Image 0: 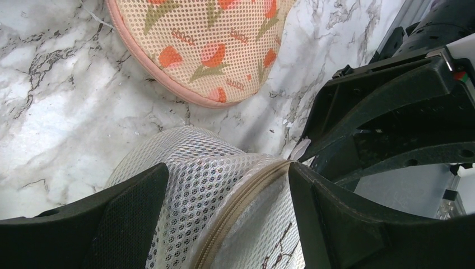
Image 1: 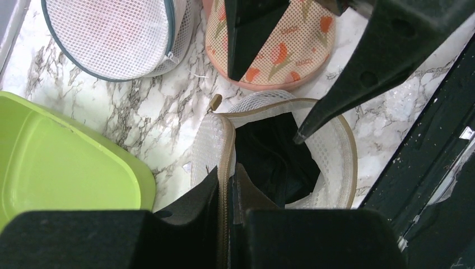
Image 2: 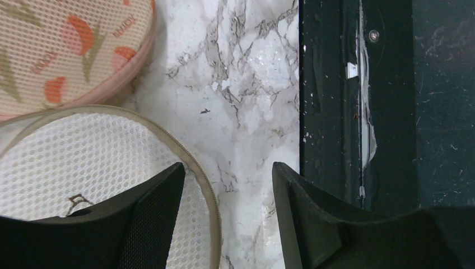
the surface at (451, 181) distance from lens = 25.6 cm
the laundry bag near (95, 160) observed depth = 16.4 cm
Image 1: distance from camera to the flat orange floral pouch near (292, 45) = 31.7 cm
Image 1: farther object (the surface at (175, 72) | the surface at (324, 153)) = The surface at (175, 72)
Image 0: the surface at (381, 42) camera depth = 45.3 cm
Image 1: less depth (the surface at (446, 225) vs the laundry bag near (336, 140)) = The laundry bag near (336, 140)
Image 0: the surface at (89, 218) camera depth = 7.0 cm
